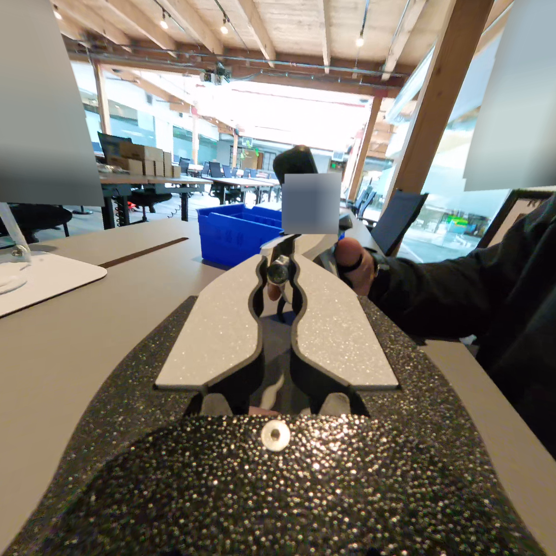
Does the camera see pixel (x=326, y=39) from a shorter distance than the blue bin @ (x=234, y=237)?
Nope

Out of pixel (x=329, y=437) and the grey table @ (x=90, y=346), which one is the farther away?
The grey table @ (x=90, y=346)

pixel (x=516, y=426) vs pixel (x=439, y=45), which is further away
Pixel (x=439, y=45)

